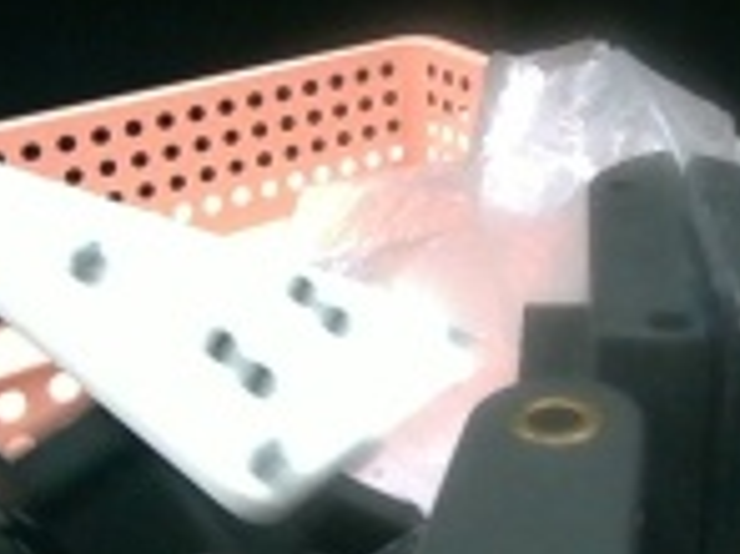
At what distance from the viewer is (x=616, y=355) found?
8.2 centimetres

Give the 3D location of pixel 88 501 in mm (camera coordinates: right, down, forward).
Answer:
(-41, 34, 180)

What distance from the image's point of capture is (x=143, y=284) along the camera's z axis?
0.570 ft

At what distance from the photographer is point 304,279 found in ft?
0.606

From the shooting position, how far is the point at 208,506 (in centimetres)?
19.2

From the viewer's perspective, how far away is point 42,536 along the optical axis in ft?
0.583

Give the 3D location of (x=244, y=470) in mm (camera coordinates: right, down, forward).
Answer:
(-17, 28, 168)

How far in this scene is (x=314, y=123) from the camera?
579 millimetres

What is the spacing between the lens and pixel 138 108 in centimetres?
52.7

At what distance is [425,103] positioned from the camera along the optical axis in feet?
1.948

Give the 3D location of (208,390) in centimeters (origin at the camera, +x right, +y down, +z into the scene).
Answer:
(-2.2, 1.6, 16.9)

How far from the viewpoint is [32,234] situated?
0.173 metres
